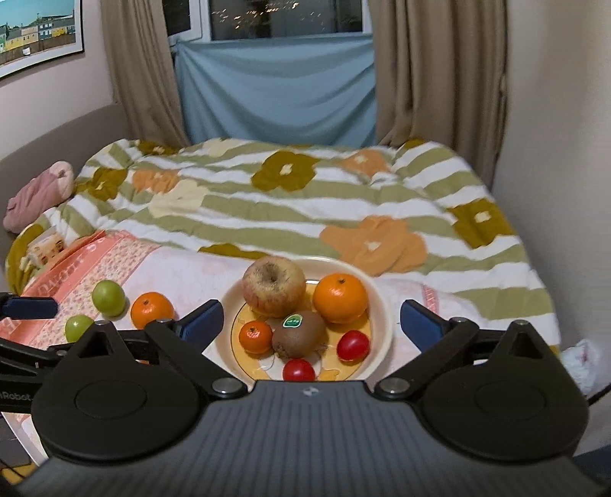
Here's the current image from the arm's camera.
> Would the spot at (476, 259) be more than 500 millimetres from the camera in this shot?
yep
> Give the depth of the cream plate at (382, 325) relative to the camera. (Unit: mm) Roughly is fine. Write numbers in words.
two hundred ninety millimetres
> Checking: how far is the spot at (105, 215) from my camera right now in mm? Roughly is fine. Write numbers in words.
nine hundred twenty-five millimetres
